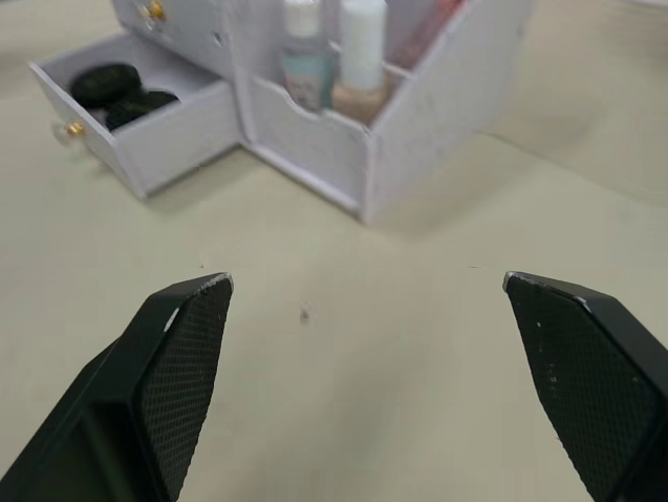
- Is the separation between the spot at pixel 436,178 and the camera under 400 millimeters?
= yes
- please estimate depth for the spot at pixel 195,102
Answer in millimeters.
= 273
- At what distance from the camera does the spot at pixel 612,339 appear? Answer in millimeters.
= 66
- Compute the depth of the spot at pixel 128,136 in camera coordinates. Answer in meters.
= 0.252
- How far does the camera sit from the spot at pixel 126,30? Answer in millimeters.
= 341
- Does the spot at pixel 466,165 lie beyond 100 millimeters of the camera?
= yes
